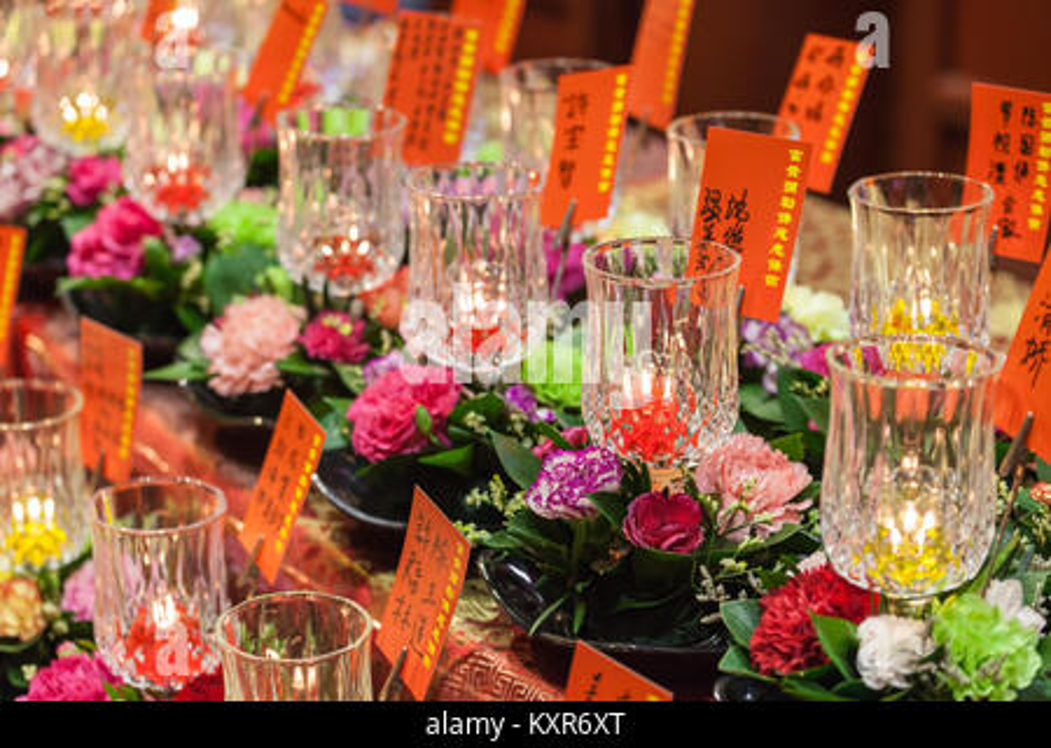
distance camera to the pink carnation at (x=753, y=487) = 95.7 cm
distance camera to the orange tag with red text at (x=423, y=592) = 96.3 cm
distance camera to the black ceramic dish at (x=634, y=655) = 95.9 cm
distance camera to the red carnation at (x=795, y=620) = 88.8 cm
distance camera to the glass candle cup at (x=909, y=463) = 86.6 cm
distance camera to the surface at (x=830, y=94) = 122.2 cm
